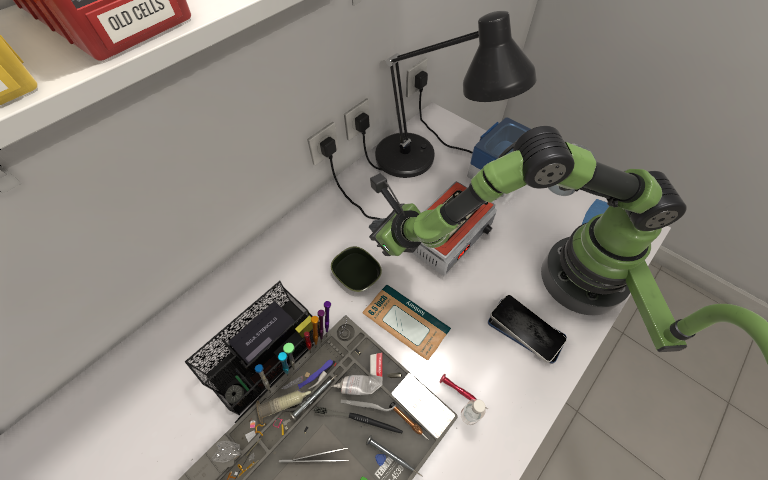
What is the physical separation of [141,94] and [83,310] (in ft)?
1.37

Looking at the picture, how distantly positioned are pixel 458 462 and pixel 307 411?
28.7 cm

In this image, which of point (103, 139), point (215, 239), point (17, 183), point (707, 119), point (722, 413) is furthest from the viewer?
point (722, 413)

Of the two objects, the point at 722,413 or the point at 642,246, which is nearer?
the point at 642,246

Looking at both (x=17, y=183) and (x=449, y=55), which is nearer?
(x=17, y=183)

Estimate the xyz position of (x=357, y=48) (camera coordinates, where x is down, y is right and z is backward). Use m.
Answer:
(-0.427, -0.059, -0.847)

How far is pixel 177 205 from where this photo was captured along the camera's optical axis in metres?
0.72

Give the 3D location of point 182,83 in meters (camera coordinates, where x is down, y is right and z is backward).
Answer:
(-0.248, -0.319, -0.602)

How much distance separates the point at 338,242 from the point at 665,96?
49.58 inches

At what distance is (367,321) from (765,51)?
135.1 cm

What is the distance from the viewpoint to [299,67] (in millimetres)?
757

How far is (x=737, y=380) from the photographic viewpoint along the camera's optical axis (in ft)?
4.80

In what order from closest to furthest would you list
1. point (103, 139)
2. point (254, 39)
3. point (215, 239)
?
point (103, 139) < point (254, 39) < point (215, 239)

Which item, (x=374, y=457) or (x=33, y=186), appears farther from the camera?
(x=374, y=457)

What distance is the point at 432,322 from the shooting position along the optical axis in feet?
2.65

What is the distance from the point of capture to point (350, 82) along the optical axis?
89.2 centimetres

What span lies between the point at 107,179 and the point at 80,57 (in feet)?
0.97

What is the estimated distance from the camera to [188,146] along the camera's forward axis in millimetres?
671

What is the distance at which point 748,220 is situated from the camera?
1.39m

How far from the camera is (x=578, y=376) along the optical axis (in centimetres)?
74.8

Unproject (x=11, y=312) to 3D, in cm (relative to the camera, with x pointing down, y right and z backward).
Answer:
(11.5, -59.0, -60.2)

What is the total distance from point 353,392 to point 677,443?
1.34 metres

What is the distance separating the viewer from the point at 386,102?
104.6 centimetres
